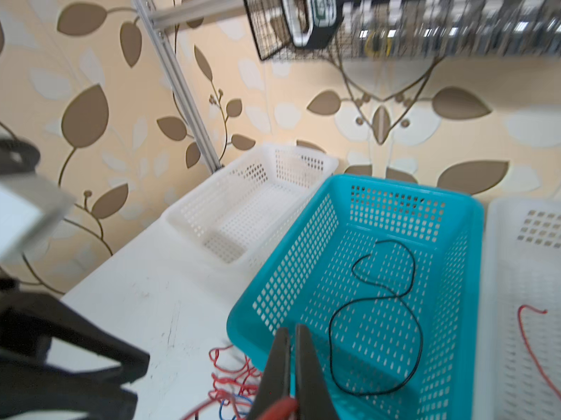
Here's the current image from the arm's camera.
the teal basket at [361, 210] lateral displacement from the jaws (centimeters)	right by 15
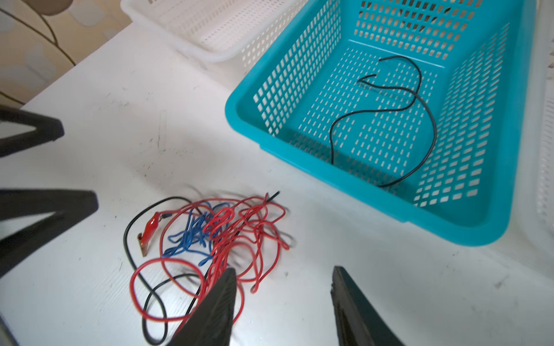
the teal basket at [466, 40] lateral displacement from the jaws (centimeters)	right by 28
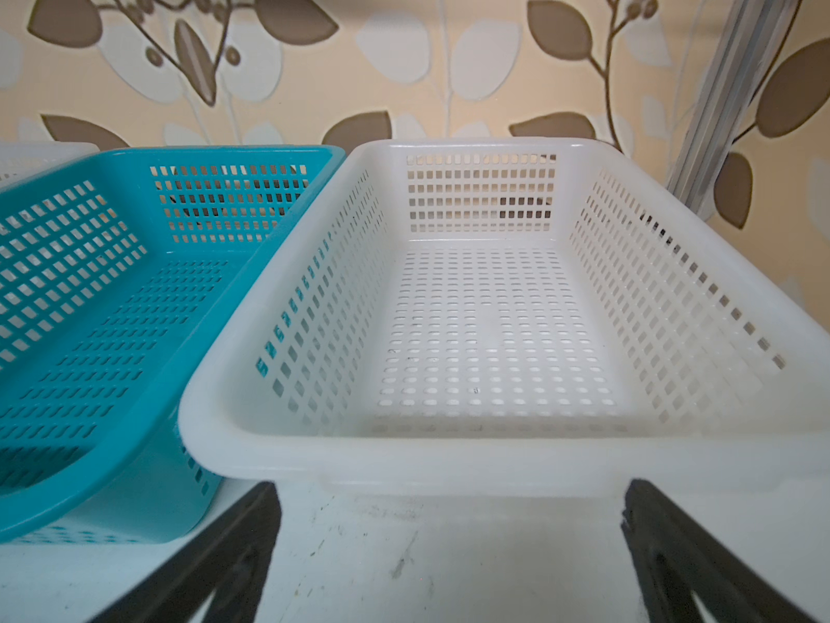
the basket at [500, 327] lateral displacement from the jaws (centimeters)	right by 4
